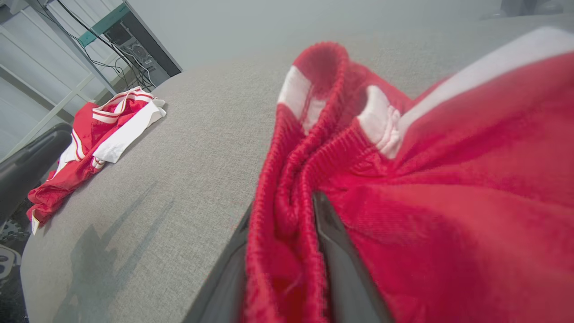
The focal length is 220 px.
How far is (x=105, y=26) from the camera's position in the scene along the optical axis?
3.611 feet

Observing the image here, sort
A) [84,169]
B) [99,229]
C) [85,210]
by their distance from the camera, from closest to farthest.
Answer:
[99,229]
[85,210]
[84,169]

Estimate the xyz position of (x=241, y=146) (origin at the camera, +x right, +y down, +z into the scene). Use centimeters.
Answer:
(-4.1, -1.4, 20.8)

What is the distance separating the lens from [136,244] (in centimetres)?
18.2

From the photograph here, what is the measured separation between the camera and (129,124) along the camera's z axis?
315 mm

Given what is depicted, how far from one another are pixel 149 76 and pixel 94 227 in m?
1.51

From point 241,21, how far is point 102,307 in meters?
0.66

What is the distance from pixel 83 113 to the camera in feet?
1.16

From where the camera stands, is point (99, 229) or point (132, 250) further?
point (99, 229)

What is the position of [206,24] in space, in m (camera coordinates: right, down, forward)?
(-0.237, -0.408, 0.657)

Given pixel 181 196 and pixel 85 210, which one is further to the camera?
pixel 85 210

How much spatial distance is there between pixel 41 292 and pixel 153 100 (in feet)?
0.84

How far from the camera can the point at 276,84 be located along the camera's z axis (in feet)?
0.89

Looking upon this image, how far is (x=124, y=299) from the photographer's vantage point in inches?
6.12

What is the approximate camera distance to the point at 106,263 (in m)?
0.18

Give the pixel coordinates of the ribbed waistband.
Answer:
[287,179]

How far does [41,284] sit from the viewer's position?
0.21 metres

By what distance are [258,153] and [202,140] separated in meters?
0.09
